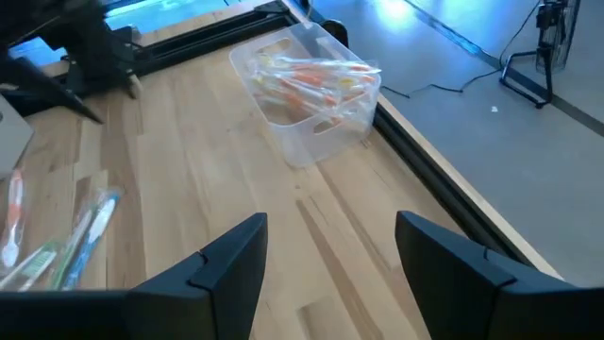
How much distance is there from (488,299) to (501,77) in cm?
197.3

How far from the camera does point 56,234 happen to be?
37.1cm

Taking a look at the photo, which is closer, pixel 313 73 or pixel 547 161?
pixel 313 73

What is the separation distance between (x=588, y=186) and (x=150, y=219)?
1576 millimetres

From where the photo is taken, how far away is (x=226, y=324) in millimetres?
65

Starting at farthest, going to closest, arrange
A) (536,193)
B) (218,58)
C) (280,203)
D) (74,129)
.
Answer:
1. (536,193)
2. (218,58)
3. (74,129)
4. (280,203)

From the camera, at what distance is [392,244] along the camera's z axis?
30.9 centimetres

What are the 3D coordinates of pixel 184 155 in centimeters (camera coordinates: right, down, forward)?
(-17.5, -2.1, 43.0)

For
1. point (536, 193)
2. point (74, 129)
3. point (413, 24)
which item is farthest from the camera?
point (413, 24)

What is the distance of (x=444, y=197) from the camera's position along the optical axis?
1.069 ft

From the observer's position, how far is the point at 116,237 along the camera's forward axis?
1.177 feet

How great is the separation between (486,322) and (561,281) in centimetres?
1.7

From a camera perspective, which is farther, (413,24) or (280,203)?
(413,24)

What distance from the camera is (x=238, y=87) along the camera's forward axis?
51.6 cm

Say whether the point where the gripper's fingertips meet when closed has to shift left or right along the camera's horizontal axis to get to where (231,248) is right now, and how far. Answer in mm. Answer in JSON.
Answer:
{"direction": "left", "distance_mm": 29}

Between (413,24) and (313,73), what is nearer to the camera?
(313,73)

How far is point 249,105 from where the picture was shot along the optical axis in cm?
48.0

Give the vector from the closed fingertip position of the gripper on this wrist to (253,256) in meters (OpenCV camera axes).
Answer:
(-0.026, 0.005, -0.025)

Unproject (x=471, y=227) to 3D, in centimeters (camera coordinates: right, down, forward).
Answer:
(16.2, 5.7, 30.1)

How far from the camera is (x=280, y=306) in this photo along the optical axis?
286 mm

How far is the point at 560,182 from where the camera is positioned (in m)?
1.249

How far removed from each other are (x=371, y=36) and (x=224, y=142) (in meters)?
2.007

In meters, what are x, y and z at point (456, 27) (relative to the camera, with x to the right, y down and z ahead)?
(1.011, -0.968, 2.062)

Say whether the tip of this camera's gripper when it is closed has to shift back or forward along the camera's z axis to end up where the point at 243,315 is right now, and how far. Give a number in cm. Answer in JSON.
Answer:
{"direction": "back", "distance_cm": 3.1}

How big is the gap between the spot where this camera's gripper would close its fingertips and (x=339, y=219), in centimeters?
23.0

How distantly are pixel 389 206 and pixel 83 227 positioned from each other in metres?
0.364

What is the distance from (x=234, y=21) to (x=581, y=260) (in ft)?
4.420
